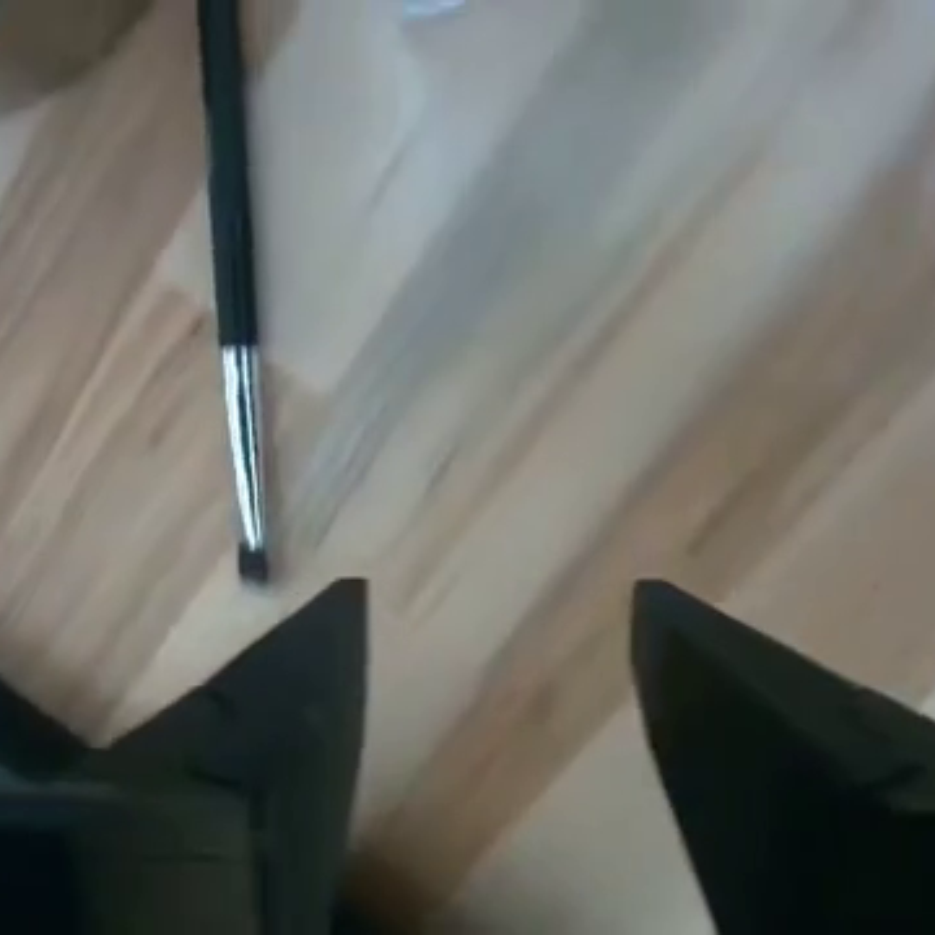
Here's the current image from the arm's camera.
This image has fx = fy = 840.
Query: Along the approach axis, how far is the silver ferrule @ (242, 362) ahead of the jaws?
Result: Along where the gripper points, the separation between its tips and the silver ferrule is 0.069 meters.
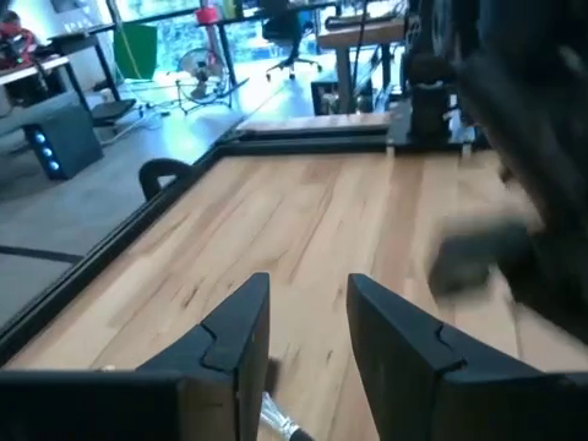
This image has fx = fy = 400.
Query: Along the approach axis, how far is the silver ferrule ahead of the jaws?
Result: Along where the gripper points, the separation between its tips and the silver ferrule is 0.116 meters.
